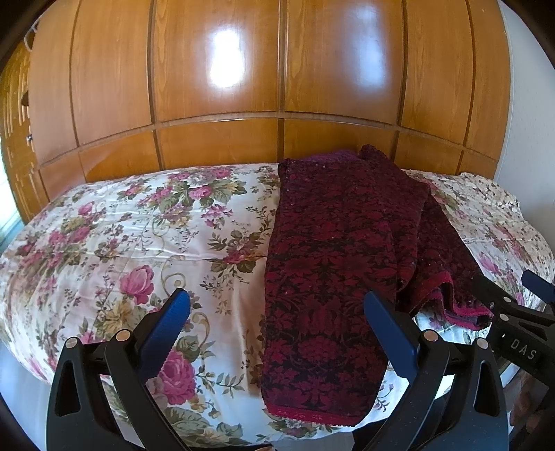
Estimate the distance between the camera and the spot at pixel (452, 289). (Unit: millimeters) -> 147 millimeters
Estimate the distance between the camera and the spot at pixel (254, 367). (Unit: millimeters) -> 158 millimeters
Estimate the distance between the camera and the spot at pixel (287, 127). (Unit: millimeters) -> 567 millimeters
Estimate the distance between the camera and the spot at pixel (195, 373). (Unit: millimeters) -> 149 millimeters
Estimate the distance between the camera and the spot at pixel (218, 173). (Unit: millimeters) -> 492 millimeters
